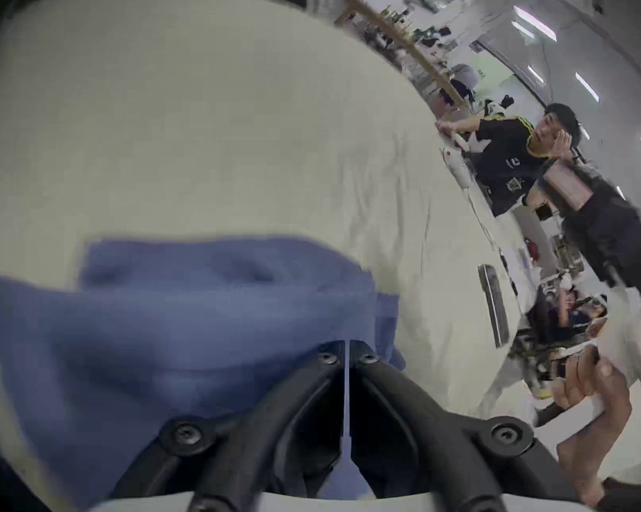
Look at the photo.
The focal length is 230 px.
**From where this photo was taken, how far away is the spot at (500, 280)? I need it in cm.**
The spot at (500, 280) appears at a camera distance of 38.6 cm.

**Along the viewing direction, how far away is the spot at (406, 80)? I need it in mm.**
In this image, the depth of the spot at (406, 80) is roughly 811 mm.

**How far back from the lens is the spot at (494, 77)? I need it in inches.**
The distance from the camera to the spot at (494, 77) is 101.9 in.

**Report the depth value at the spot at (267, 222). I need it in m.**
The spot at (267, 222) is at a depth of 0.157 m.

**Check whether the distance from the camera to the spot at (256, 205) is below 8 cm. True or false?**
false

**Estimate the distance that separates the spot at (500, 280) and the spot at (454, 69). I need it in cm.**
As the crow flies, the spot at (500, 280) to the spot at (454, 69) is 417.3 cm.

